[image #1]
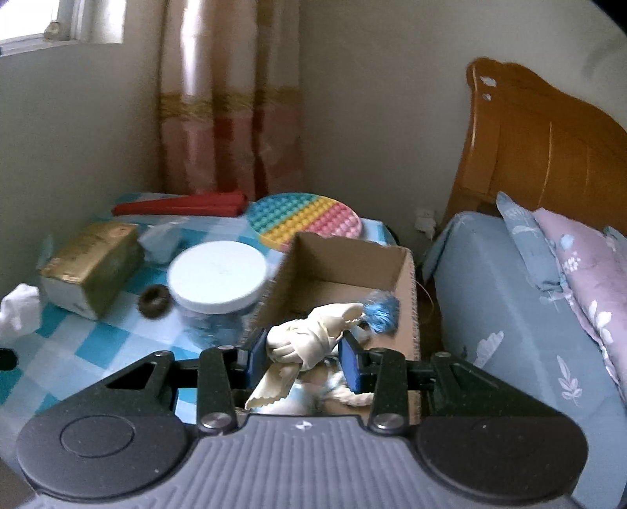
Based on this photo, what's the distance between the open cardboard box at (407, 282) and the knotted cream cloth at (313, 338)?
About 19.4 centimetres apart.
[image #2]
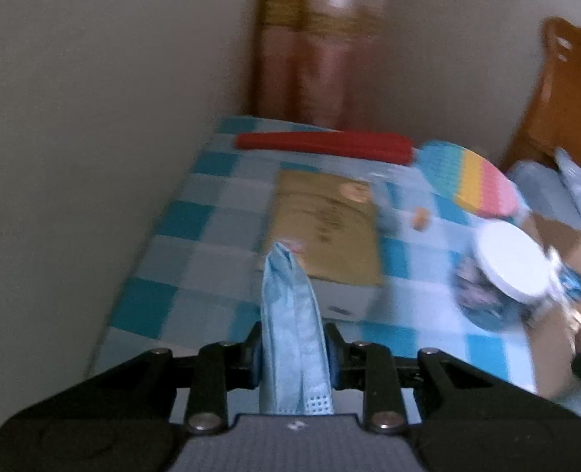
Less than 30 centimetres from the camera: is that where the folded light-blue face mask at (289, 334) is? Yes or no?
Yes.
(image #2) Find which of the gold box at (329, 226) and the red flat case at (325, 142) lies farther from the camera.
The red flat case, I'd say.
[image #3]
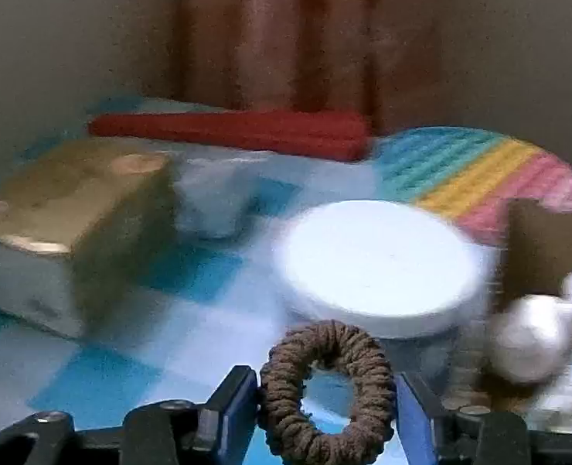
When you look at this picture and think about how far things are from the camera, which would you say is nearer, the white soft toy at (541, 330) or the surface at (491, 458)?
The surface at (491, 458).
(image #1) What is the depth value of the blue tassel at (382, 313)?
The camera is 29.6 centimetres from the blue tassel at (382, 313).
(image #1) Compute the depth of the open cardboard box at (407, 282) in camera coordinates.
Approximately 29.8 centimetres.
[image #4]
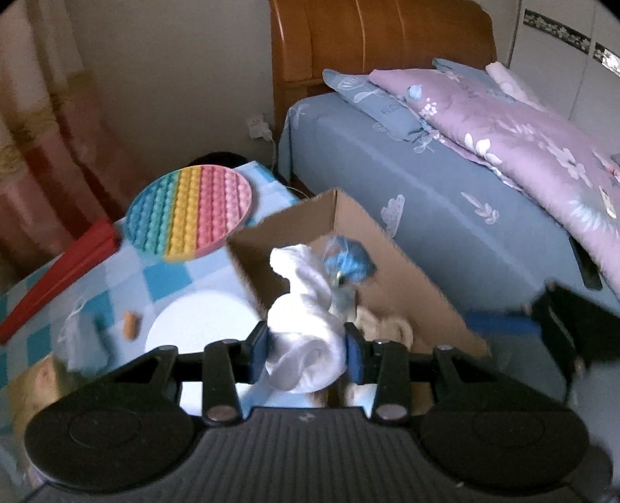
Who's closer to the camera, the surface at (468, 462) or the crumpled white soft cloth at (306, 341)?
The nearer one is the surface at (468, 462).
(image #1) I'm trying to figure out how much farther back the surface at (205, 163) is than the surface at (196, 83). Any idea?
The surface at (205, 163) is farther by 11.7 centimetres.
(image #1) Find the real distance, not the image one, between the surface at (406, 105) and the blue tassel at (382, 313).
Just about 99.0 centimetres.
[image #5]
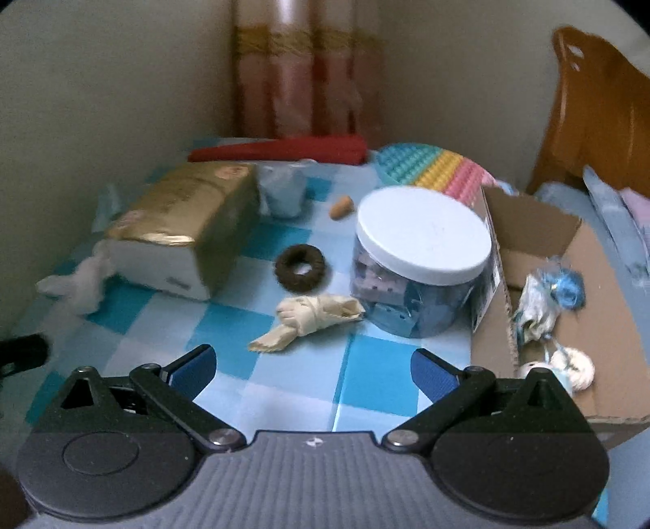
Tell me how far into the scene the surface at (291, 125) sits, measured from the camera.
Around 52.7 centimetres.
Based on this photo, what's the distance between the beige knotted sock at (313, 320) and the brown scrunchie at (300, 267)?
They're about 7.5 centimetres apart.
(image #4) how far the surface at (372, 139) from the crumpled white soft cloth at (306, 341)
About 76.4 centimetres apart.
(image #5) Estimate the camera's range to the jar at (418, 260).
17.3 centimetres.
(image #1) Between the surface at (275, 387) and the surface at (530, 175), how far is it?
119.3 centimetres or so.
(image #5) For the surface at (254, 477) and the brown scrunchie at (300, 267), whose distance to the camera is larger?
The more distant is the brown scrunchie at (300, 267).
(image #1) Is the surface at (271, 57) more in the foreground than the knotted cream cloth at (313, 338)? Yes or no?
No.
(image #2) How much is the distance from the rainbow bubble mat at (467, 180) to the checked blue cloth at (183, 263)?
I get 44.2 centimetres.
